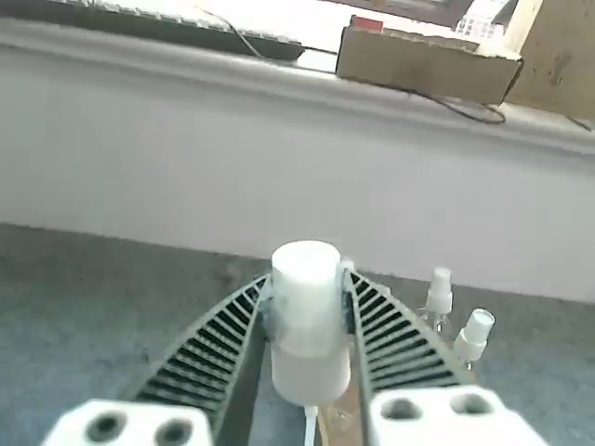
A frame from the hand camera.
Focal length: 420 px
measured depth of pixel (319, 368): 12.7 centimeters
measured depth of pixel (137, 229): 55.0 centimeters
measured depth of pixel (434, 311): 38.4 centimeters
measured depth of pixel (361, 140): 50.4 centimeters
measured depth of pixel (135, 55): 44.1 centimeters
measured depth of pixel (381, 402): 7.6 centimeters
